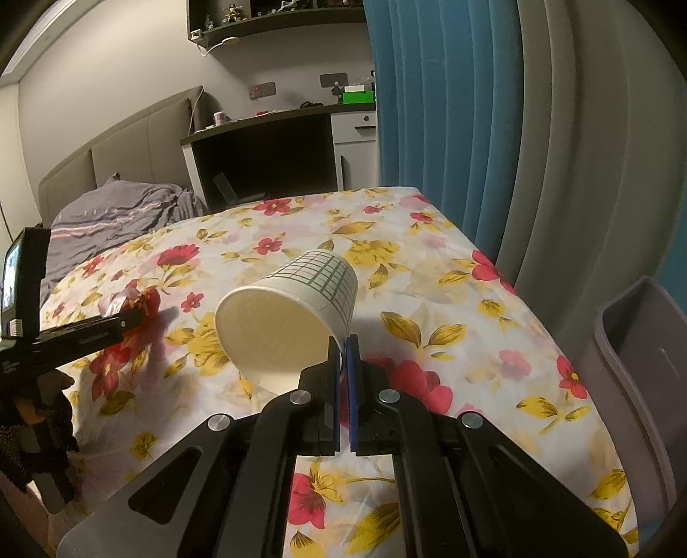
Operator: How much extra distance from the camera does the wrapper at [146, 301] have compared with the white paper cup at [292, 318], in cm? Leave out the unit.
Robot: 7.1
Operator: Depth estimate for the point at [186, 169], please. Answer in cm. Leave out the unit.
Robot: 120.1
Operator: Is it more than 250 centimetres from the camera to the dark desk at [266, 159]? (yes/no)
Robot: No.
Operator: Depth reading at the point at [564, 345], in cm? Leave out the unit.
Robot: 30.8
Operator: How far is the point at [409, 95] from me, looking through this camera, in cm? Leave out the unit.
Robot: 65.9
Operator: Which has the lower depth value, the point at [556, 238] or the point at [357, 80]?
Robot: point at [556, 238]
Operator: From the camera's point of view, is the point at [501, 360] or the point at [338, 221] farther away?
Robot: point at [338, 221]
